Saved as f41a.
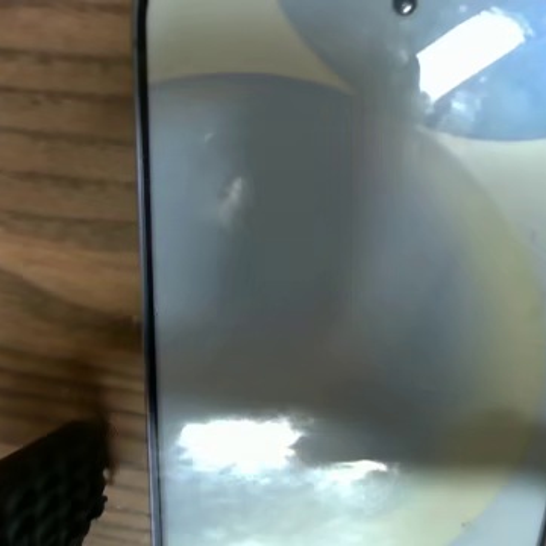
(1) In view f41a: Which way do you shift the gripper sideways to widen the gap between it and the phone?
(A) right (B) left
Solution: (B) left
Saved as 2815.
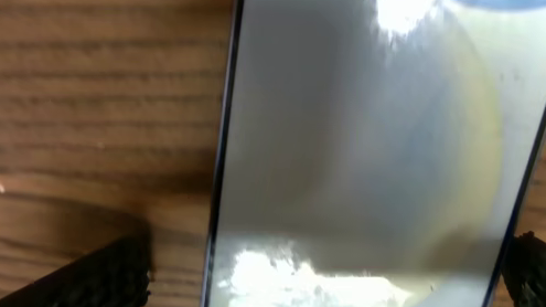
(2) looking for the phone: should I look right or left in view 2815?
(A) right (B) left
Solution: (A) right
